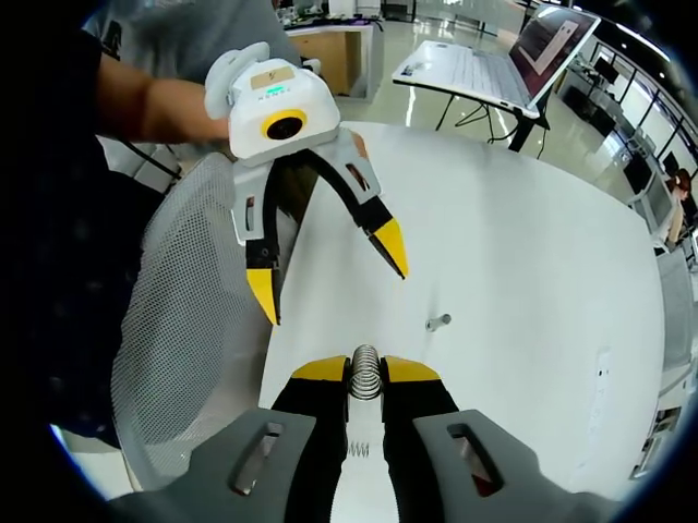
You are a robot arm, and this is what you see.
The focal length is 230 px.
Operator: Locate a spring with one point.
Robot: (x=368, y=372)
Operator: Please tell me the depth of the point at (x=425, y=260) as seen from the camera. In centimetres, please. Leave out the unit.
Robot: 30.8
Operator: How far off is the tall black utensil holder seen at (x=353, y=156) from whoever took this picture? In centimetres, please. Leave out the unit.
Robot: Not in this picture.
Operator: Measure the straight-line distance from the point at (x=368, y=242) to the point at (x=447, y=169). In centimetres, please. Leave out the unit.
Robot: 21.2
